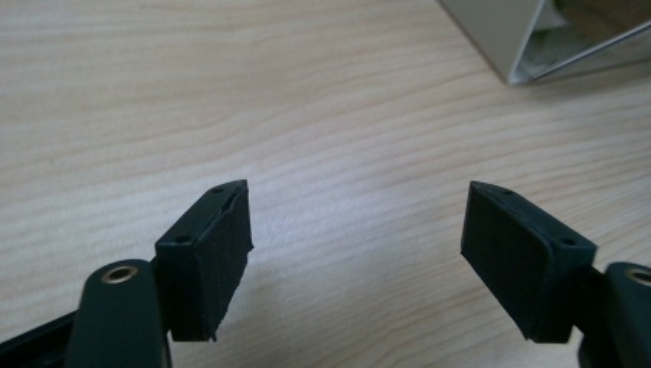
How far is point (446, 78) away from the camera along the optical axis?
177 millimetres

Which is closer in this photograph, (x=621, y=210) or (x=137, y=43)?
(x=621, y=210)

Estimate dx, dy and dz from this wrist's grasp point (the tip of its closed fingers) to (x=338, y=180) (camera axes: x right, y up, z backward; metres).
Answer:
(-0.005, 0.008, -0.028)

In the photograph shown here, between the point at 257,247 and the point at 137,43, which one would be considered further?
the point at 137,43

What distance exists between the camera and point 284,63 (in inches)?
6.84

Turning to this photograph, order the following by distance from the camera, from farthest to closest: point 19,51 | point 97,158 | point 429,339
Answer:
point 19,51 → point 97,158 → point 429,339

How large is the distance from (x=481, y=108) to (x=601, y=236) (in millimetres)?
77

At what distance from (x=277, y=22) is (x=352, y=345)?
6.74 inches

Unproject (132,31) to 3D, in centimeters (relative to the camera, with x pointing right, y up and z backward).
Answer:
(-10.2, 8.2, -17.7)

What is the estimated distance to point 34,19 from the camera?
176mm

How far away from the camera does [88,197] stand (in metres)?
0.128

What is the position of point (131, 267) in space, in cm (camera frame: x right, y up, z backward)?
(-3.8, -1.6, -6.5)

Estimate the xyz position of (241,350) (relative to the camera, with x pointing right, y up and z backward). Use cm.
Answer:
(-2.6, -5.4, -10.6)

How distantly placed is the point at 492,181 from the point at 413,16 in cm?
11.9

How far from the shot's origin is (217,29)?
0.599 feet

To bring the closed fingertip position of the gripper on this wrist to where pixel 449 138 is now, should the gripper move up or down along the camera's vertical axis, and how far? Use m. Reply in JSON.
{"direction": "up", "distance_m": 0.028}

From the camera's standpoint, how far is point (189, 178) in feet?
0.446

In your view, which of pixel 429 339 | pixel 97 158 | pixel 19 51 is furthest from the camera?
pixel 19 51

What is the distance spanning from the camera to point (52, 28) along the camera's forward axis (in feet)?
0.569

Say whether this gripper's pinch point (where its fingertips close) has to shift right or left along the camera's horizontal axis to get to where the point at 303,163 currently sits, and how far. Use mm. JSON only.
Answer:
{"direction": "left", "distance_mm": 20}

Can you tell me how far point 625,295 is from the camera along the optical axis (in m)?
0.056

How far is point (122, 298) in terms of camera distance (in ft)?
0.186

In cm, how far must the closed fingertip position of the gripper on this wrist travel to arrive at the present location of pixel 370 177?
3.3

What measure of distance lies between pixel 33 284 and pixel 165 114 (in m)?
0.081

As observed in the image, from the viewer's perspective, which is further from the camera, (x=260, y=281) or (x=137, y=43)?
(x=137, y=43)

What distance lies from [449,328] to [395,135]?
84mm

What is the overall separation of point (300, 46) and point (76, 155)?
0.388 feet
